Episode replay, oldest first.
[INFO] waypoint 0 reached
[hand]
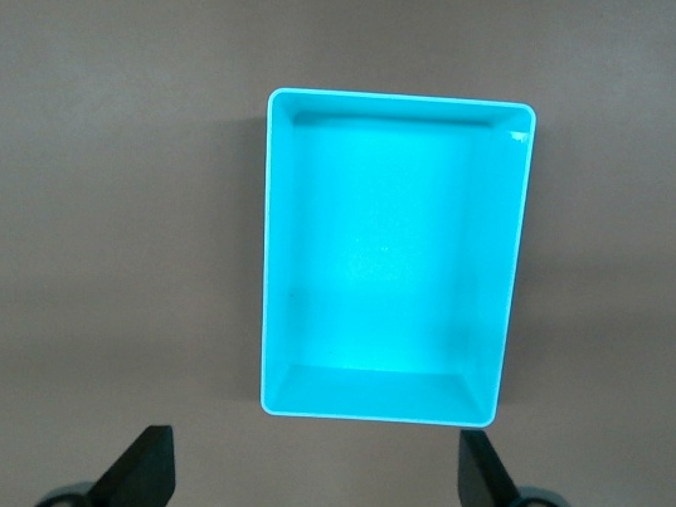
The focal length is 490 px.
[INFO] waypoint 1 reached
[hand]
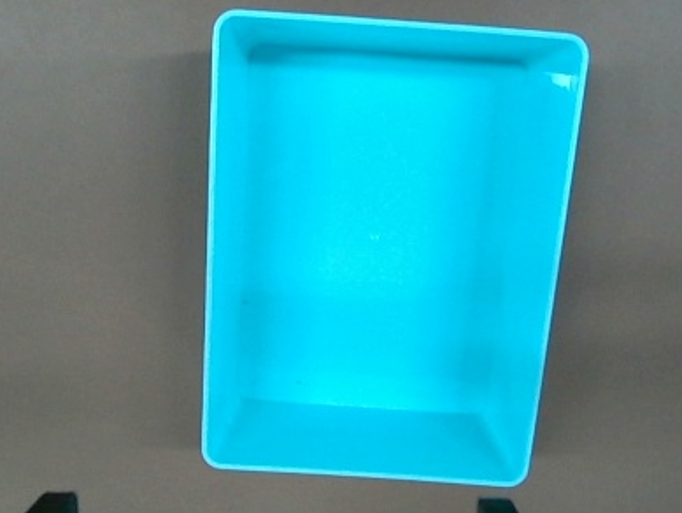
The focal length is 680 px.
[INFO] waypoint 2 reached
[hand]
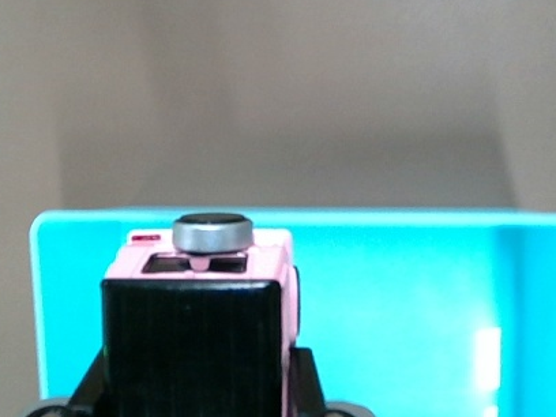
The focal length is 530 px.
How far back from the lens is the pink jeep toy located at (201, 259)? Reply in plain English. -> Seen from the camera, the pink jeep toy located at (201, 259) lies at a depth of 134 millimetres.
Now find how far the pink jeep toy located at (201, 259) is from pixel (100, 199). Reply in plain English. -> Measured point to point, pixel (100, 199) and the pink jeep toy located at (201, 259) are 303 millimetres apart.
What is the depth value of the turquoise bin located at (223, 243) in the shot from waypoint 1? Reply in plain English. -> From the lens, the turquoise bin located at (223, 243) in the shot from waypoint 1 is about 481 millimetres away.
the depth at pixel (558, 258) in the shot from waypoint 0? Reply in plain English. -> The distance between the lens and pixel (558, 258) in the shot from waypoint 0 is 543 millimetres.
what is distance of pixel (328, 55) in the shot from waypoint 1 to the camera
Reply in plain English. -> Measured from the camera, pixel (328, 55) in the shot from waypoint 1 is 519 millimetres away.
